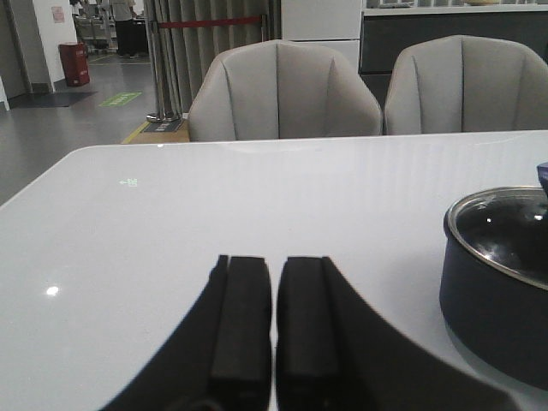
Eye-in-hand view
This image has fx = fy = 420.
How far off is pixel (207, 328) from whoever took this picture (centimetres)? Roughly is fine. 9
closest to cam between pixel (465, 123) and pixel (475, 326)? pixel (475, 326)
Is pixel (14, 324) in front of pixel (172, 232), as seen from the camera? yep
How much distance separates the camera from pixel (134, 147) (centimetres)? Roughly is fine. 85
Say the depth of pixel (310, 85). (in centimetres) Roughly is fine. 113
